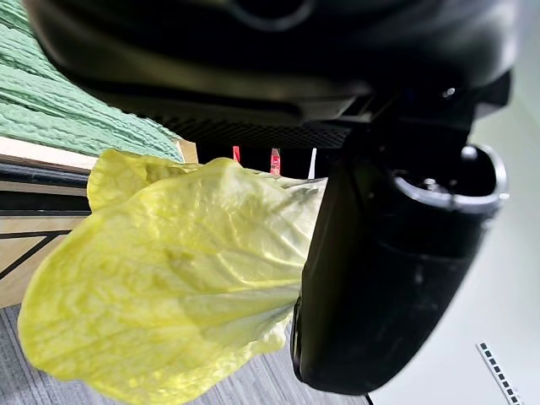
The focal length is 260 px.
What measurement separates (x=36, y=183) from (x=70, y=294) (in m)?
0.212

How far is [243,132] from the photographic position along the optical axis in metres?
0.079

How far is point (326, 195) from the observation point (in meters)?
0.065

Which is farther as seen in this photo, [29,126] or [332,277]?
[29,126]

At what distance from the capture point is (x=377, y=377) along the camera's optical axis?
0.076 m

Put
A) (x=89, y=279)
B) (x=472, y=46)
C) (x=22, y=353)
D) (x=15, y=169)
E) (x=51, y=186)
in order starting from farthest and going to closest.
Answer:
(x=22, y=353) > (x=51, y=186) > (x=15, y=169) > (x=89, y=279) > (x=472, y=46)

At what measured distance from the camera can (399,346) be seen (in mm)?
68

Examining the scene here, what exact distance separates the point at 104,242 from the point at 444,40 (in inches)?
4.79

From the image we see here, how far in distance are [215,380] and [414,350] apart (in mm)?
88

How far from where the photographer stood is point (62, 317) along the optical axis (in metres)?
0.103

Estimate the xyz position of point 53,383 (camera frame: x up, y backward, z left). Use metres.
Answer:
(-0.426, -0.628, 0.580)

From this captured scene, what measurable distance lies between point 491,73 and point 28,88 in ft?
1.232

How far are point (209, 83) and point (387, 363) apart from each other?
83mm

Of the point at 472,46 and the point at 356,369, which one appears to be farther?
the point at 356,369

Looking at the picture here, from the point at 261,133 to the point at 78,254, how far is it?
0.087m

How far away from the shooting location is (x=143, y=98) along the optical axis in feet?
0.172

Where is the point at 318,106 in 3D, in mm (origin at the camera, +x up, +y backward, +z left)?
(22, -52, -7)

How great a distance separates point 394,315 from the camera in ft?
0.201

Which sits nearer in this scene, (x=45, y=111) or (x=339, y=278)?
(x=339, y=278)

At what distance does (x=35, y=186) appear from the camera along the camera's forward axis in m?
0.240

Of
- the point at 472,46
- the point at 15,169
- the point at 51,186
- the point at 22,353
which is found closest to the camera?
the point at 472,46

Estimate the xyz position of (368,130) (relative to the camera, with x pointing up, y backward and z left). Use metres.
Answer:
(0.018, -0.056, -0.018)

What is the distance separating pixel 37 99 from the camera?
0.255 m
